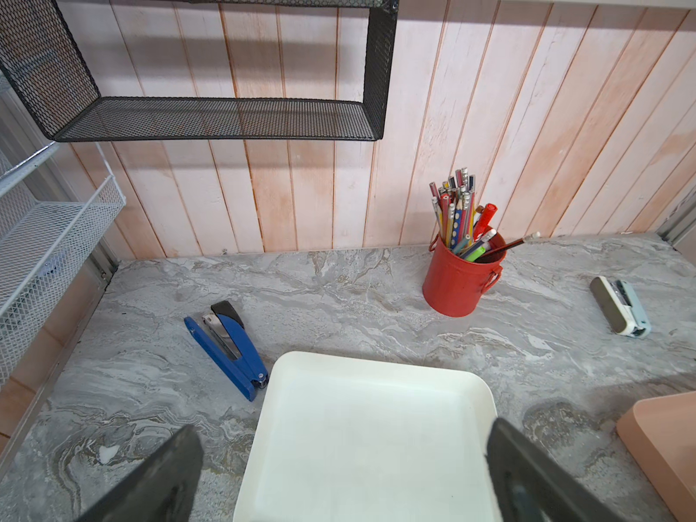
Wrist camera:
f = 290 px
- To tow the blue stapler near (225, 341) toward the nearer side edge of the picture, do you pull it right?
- No.
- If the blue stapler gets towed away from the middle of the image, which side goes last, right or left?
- Right.
